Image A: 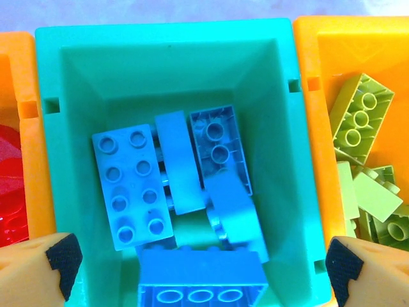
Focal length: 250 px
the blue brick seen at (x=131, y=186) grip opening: 31 mm
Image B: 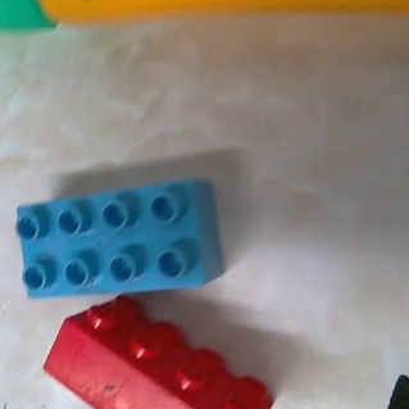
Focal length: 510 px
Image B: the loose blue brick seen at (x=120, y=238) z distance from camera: 155 mm
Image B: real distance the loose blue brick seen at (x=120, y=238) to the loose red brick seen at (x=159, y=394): 47 mm
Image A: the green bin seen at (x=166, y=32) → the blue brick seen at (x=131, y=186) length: 78 mm
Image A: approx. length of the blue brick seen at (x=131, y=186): 62 mm
